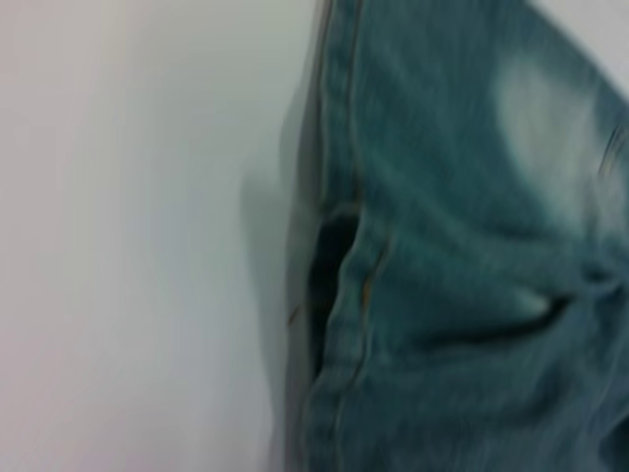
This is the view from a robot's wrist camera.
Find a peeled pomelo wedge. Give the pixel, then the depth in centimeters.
This photo doesn't show any peeled pomelo wedge.
